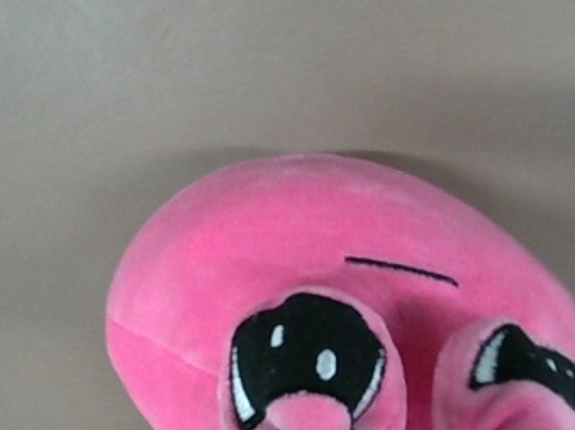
1. Camera-to-toy at (336,254) range (meters)? A rough figure will do. Leave out the unit.
0.20
2. Camera-to-point (17,131) range (meters)? A rough figure will do. Leave out the unit.
0.31
3. Camera-to-point (487,278) range (meters)? A rough figure will do. Leave out the unit.
0.20
